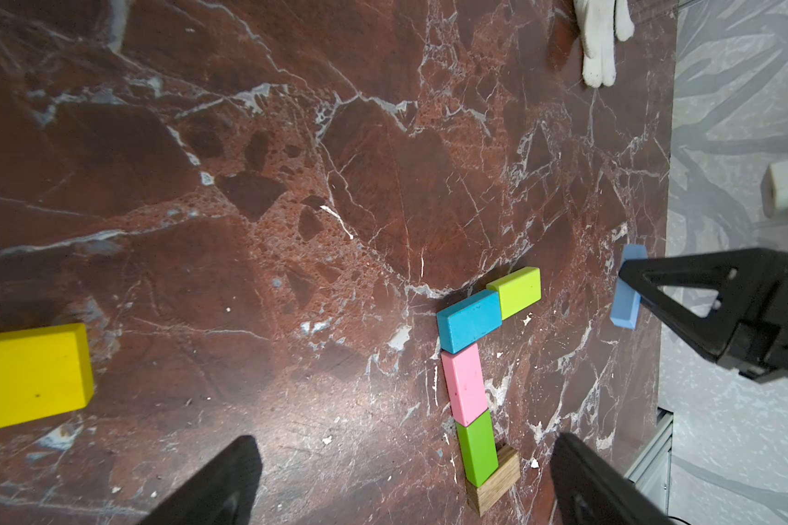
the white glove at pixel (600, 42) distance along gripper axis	34.9 centimetres
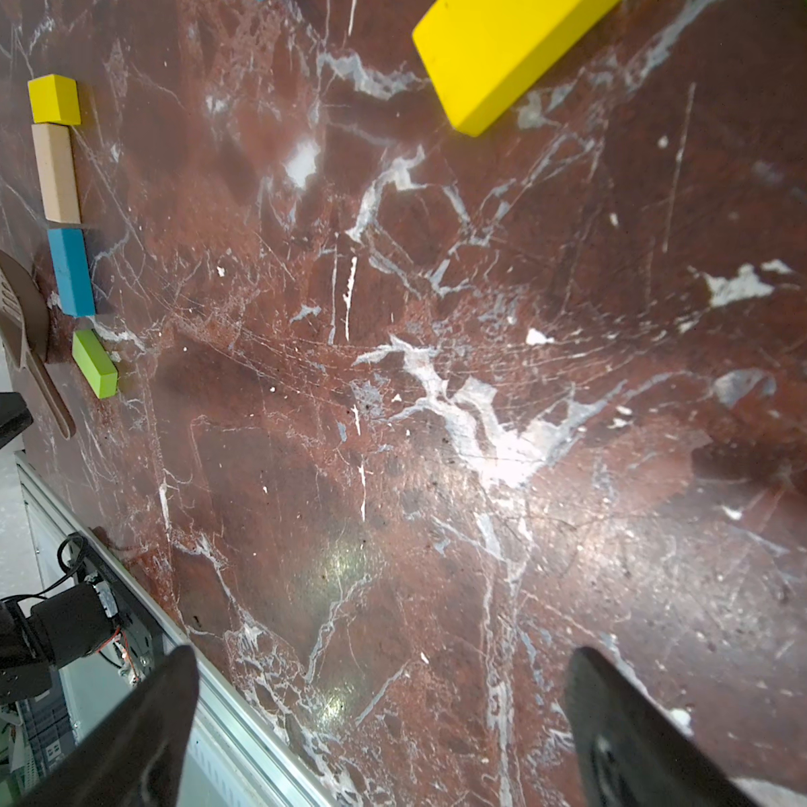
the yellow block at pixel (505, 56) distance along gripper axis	8.1 centimetres
